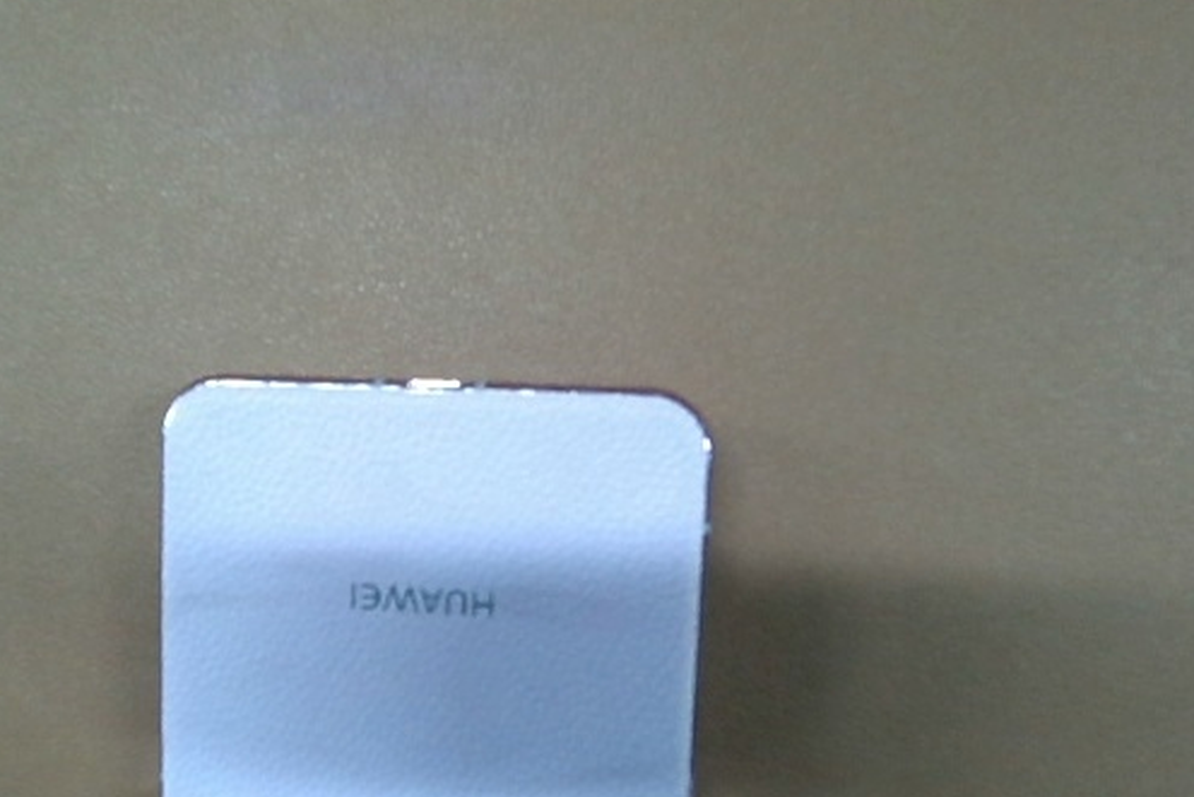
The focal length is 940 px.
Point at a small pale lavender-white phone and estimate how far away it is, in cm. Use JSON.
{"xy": [429, 581], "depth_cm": 12.6}
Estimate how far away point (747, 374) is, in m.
0.14
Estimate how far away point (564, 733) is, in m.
0.13
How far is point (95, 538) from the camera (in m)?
0.14
